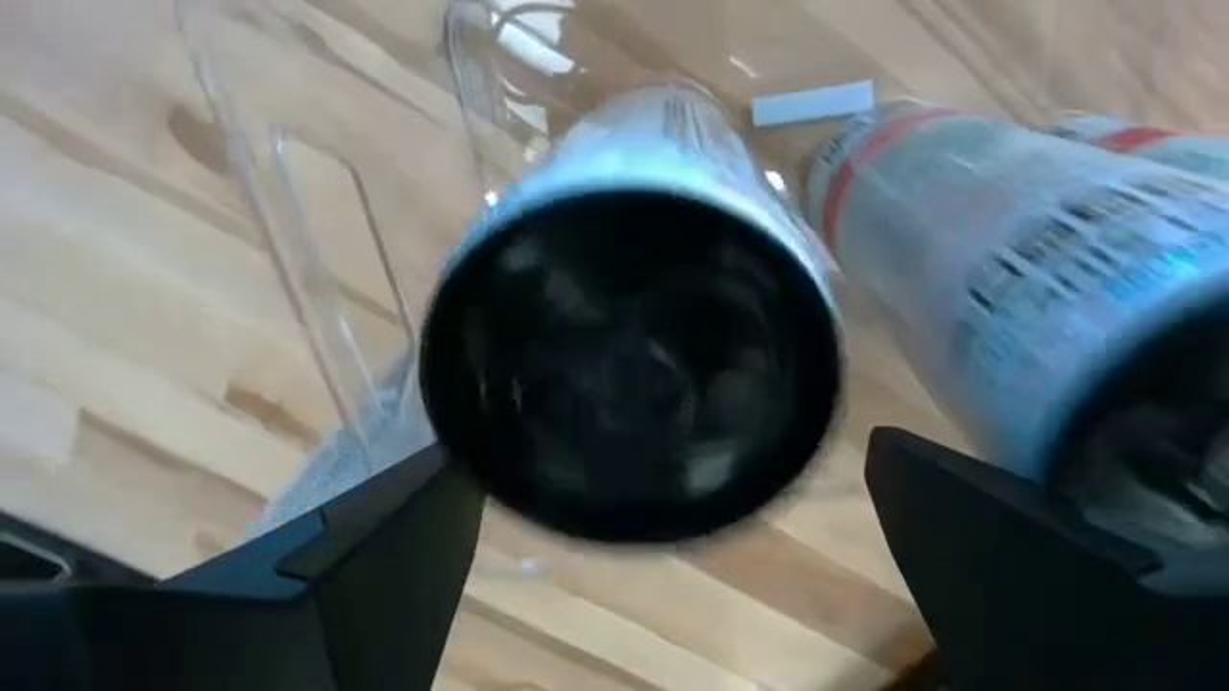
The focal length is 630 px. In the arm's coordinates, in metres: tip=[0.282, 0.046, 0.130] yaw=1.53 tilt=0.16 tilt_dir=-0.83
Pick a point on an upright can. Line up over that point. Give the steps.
Upright can: pixel (630, 365)
Spot straight below the gripper: (687, 452)
Gap right in the image ≈ -0.009 m
Gap up in the image ≈ 0.026 m
Image right, in the arm's axes = (cos(yaw), sin(yaw)) = (cos(1.53), sin(1.53)) = (0.041, 0.999)
Image up, in the arm's axes = (-sin(yaw), cos(yaw)) = (-0.999, 0.041)
Move = gap right · image right + gap up · image up = -0.009 · (0.041, 0.999) + 0.026 · (-0.999, 0.041) = (-0.026, -0.008) m
Target = tip + move = (0.282, 0.046) + (-0.026, -0.008) = (0.256, 0.038) m
Distance to move = √((-0.026)² + (-0.008)²) = 0.027 m
Lined up already (within 0.02 m)? 0.027 ≥ 0.02, so no
